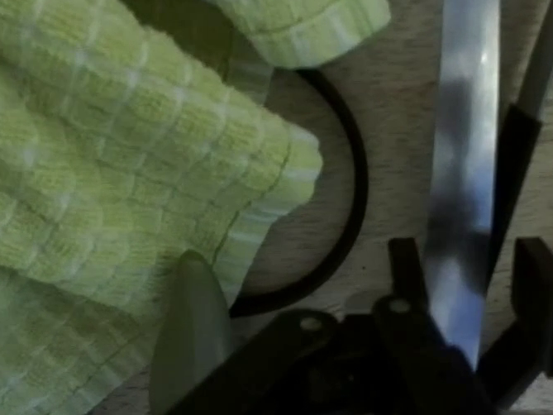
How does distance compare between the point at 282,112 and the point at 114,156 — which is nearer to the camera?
the point at 114,156

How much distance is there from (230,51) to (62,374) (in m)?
0.107

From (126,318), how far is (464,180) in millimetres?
112

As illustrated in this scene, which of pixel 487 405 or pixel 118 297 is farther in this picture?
pixel 118 297

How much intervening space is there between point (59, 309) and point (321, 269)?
0.079 metres

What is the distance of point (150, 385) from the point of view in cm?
18.2

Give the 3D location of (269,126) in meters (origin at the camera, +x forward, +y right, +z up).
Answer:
(0.145, -0.001, 0.019)

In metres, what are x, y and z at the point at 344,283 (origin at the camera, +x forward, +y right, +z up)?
(0.195, 0.022, -0.025)

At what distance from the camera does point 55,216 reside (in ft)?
0.486

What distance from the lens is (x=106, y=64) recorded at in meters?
0.125

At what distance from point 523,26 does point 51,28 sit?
117 millimetres

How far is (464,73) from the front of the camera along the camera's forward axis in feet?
0.509

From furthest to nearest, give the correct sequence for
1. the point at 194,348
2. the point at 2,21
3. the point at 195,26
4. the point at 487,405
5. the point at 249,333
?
the point at 249,333
the point at 194,348
the point at 195,26
the point at 2,21
the point at 487,405

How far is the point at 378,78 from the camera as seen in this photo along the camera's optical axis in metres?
0.167

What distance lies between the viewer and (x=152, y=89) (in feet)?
0.425

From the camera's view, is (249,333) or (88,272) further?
(249,333)

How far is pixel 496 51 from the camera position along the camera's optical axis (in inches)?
6.00

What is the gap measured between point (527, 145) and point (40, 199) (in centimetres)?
12.5

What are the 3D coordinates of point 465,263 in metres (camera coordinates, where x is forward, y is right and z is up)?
(0.160, 0.051, -0.015)

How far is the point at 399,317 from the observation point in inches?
4.74

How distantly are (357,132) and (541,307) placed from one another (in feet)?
0.226

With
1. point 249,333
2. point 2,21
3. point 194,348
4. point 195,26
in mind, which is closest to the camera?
point 2,21

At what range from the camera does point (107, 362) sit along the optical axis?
198 mm
